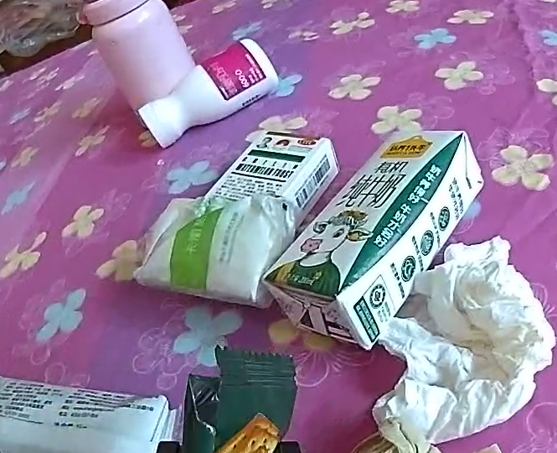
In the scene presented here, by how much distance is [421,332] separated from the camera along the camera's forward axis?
0.691 feet

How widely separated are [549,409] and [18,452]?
24.9 cm

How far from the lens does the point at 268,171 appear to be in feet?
1.00

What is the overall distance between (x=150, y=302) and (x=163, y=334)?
2.9cm

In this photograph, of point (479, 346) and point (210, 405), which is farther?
point (479, 346)

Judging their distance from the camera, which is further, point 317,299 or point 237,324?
point 237,324

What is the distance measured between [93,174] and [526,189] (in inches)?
13.53

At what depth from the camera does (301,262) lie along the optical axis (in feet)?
0.74

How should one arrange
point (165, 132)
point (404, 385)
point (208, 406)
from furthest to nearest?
point (165, 132), point (404, 385), point (208, 406)

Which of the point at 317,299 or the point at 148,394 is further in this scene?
the point at 148,394

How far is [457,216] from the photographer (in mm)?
243

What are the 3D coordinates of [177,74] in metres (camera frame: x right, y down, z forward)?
(-0.082, -0.132, 0.423)

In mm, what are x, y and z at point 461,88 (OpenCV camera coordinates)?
(136, -106, 361)

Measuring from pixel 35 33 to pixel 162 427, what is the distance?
1507 mm

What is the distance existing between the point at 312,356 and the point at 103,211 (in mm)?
225

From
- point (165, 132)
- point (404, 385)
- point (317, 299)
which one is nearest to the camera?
point (404, 385)

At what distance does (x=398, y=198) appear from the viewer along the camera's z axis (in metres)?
0.23

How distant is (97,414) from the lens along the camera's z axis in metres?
0.22

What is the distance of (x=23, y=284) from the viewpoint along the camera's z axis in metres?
0.35

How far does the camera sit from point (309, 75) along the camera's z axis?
1.443 ft

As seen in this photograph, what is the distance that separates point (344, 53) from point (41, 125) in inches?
14.74

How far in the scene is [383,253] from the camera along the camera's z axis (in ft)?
0.69

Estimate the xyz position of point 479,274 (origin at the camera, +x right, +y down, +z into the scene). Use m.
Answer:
(0.084, 0.017, 0.205)
